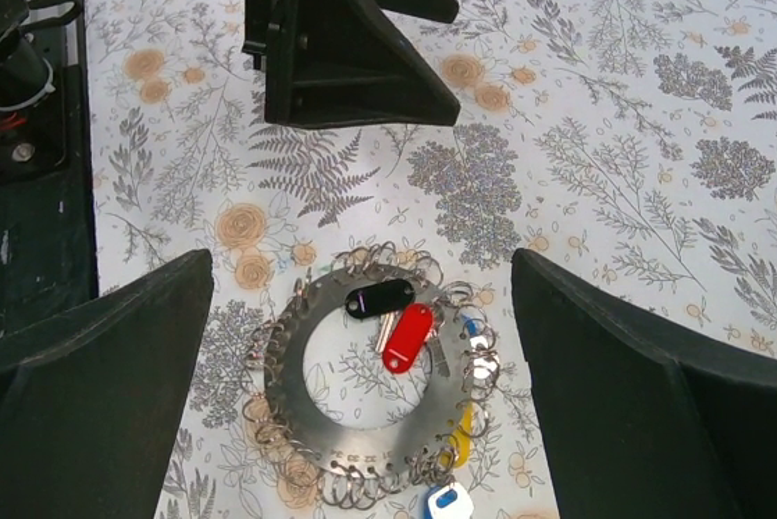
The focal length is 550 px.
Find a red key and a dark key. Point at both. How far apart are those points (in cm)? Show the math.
Red key: pixel (414, 324), depth: about 36.5 cm
Dark key: pixel (378, 299), depth: about 37.7 cm
Difference in the image plane: about 2.8 cm
Depth difference = 37.7 - 36.5 = 1.2 cm
Distance = sqrt(difference in the image plane^2 + depth difference^2) = sqrt(2.8^2 + 1.2^2) = 3.0 cm
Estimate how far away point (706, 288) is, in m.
0.375
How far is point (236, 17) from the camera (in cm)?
55.3
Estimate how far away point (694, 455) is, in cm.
6.6
